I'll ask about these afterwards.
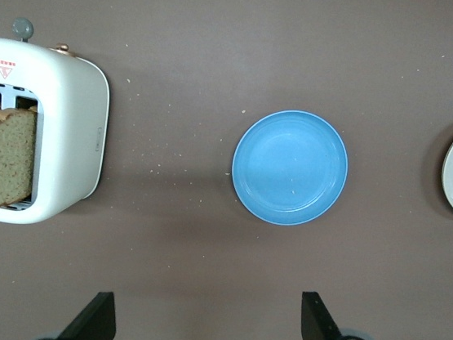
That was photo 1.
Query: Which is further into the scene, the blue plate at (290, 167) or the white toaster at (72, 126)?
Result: blue plate
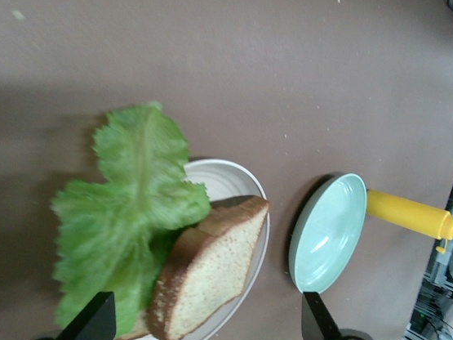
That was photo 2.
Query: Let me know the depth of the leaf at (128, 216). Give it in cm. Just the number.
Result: 20.7
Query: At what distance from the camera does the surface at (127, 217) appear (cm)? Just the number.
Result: 20.6
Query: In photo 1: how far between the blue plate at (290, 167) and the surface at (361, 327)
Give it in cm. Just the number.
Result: 36.9
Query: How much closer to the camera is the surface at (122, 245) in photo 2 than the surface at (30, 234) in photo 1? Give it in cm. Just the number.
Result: 36.5
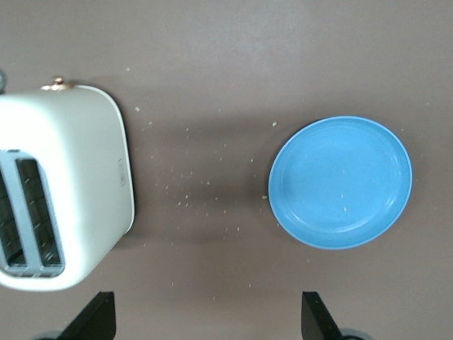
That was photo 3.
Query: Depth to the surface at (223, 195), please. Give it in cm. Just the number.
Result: 48.7
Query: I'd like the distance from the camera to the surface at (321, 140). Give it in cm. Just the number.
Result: 44.1
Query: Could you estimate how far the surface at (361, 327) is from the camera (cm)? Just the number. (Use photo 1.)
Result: 62.4
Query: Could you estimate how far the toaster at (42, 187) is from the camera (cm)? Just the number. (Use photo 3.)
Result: 35.6
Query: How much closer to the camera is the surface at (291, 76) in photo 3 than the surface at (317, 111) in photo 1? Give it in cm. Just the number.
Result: 11.5
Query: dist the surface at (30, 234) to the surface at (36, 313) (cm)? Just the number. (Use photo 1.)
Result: 16.0
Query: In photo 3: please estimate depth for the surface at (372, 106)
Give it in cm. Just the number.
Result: 43.2
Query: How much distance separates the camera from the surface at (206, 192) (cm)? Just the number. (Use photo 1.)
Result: 56.4
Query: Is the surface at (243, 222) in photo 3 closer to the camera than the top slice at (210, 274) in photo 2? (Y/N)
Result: N
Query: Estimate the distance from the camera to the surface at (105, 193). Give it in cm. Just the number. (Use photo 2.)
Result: 19.9
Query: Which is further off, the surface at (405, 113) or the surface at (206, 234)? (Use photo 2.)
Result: surface at (405, 113)
